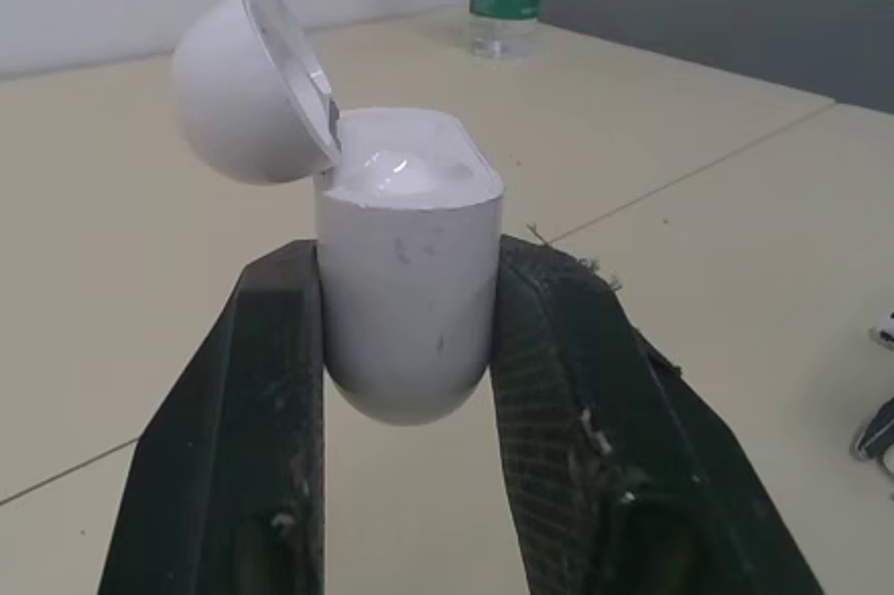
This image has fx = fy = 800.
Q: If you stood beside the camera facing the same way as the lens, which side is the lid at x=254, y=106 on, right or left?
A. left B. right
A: A
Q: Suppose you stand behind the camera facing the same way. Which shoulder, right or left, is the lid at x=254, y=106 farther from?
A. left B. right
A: B
